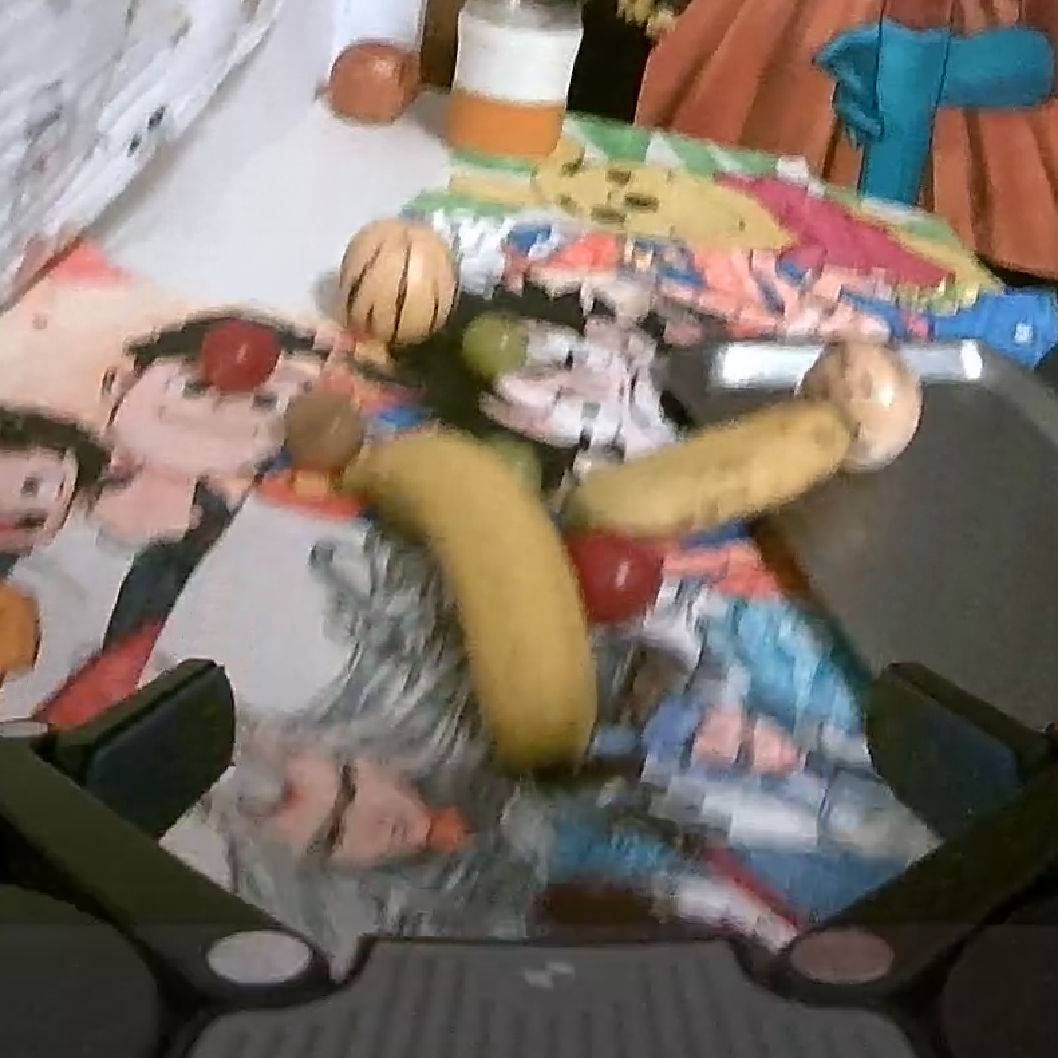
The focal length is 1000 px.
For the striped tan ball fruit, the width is 2 in.
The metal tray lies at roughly 14 in from the camera.
